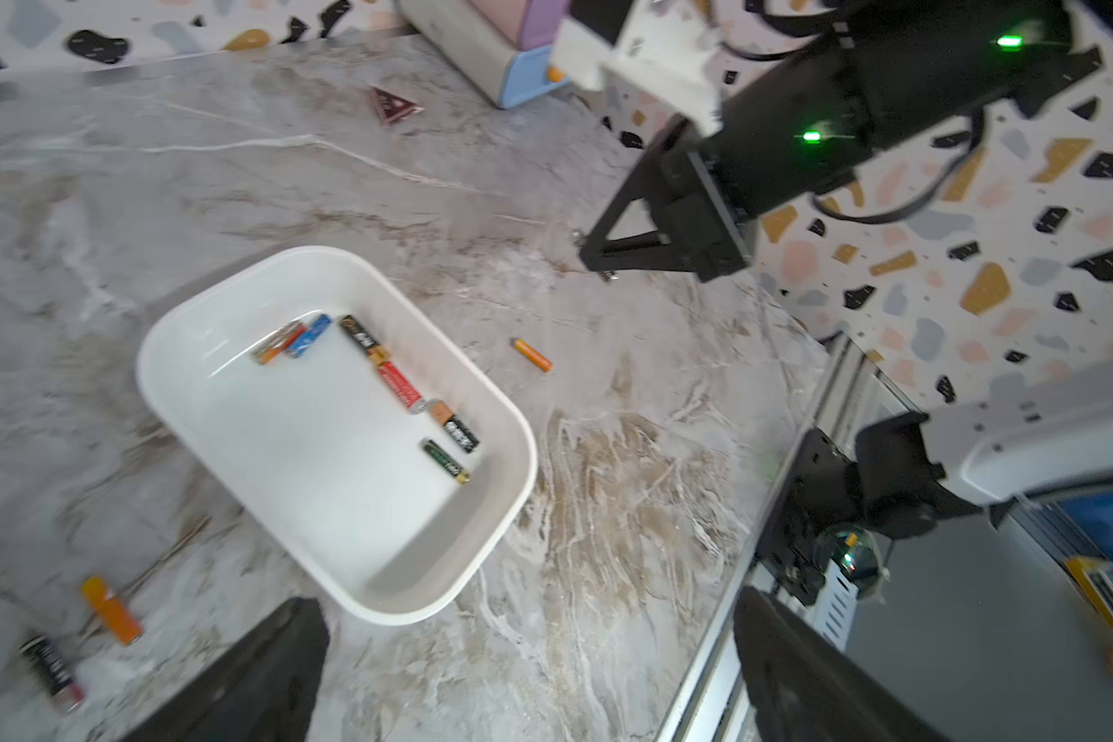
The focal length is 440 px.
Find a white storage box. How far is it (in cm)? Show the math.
Pixel: (186, 330)
Edges: (250, 513), (440, 330)
Size in the image = sqrt((440 - 250)**2 + (513 - 330)**2) = 264 px
Physical size ~ 16.7 cm
Distance = focal length * physical size / size in the image = 440 * 16.7 / 264 = 27.8 cm
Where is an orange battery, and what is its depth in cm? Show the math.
Pixel: (531, 356)
Edges: (512, 338), (551, 370)
Size in the image = sqrt((551 - 512)**2 + (370 - 338)**2) = 50 px
Physical size ~ 4.9 cm
Distance = focal length * physical size / size in the image = 440 * 4.9 / 50 = 43.1 cm
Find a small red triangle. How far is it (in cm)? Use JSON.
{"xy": [396, 104], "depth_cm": 51.9}
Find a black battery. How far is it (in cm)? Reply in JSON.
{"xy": [53, 672], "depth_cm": 22.9}
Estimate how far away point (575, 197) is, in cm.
57.2
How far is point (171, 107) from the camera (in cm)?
40.8
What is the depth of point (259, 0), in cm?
47.9
